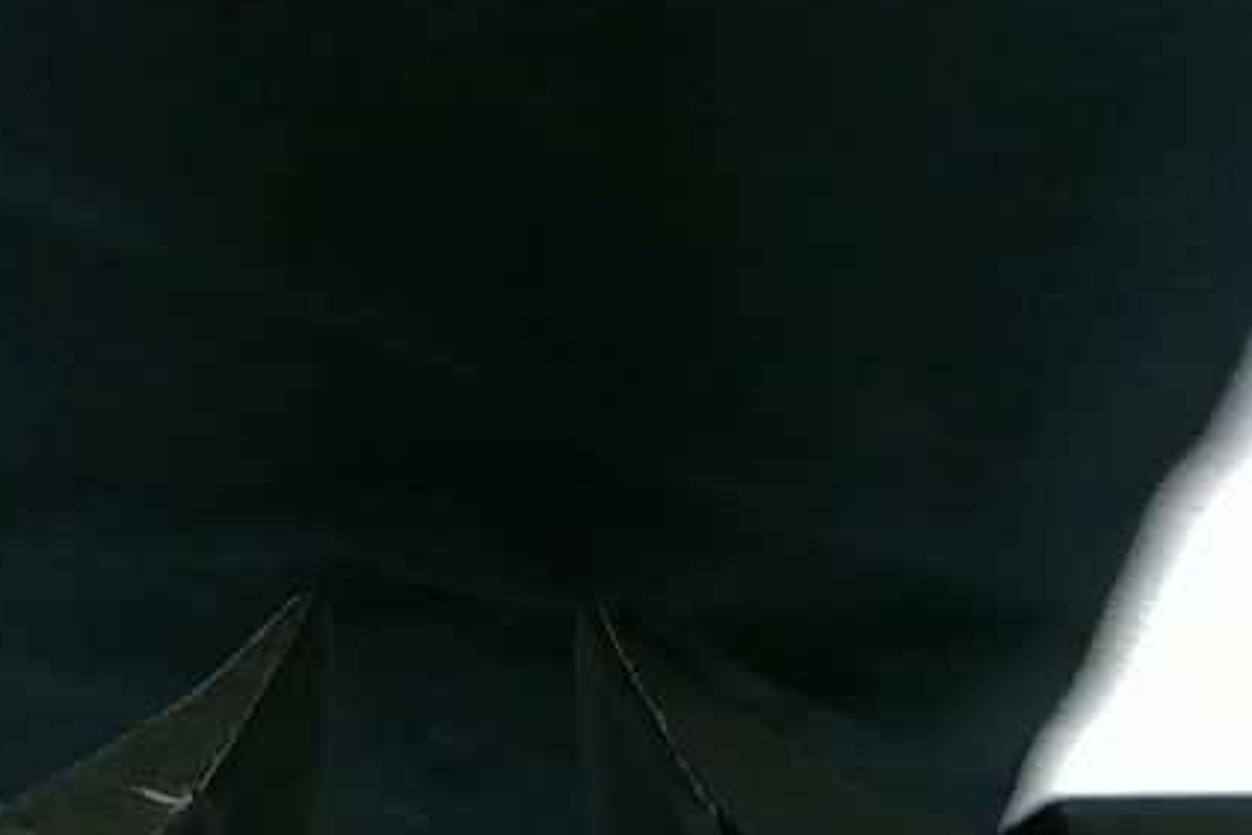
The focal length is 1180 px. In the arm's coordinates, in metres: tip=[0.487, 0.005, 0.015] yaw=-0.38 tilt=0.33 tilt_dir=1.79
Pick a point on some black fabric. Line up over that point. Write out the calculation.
Black fabric: at (87, 220)
Going straight down, the gripper lands at: (477, 545)
Offset right in the image ≈ -0.051 m
Offset up in the image ≈ 0.043 m
Image right, in the arm's axes = (cos(yaw), sin(yaw)) = (cos(-0.38), sin(-0.38)) = (0.929, -0.371)
Image up, in the arm's axes = (-sin(yaw), cos(yaw)) = (0.371, 0.929)
Move = offset right × image right + offset up × image up = -0.051 × (0.929, -0.371) + 0.043 × (0.371, 0.929) = (-0.031, 0.059) m
Goal = tip + move = (0.487, 0.005) + (-0.031, 0.059) = (0.456, 0.064) m
Distance to move = √((-0.031)² + 0.059²) = 0.067 m
Lined up to begin with (within 0.02 m)? 0.067 ≥ 0.02, so no
